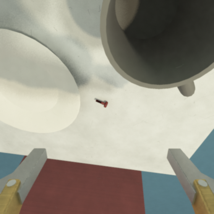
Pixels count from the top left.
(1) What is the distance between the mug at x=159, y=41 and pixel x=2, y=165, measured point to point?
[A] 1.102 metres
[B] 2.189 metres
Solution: [B]
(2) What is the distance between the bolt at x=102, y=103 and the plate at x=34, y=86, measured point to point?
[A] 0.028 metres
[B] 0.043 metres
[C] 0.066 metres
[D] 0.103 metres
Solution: [D]
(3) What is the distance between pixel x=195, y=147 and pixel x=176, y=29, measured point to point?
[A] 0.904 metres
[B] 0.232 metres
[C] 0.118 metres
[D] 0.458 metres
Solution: [B]
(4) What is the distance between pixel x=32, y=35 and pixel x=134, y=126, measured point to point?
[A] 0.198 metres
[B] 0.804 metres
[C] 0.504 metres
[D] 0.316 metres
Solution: [A]
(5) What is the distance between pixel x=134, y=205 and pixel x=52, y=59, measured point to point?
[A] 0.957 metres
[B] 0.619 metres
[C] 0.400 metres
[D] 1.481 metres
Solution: [B]
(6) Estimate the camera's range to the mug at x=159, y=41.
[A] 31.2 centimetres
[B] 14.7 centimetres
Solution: [B]
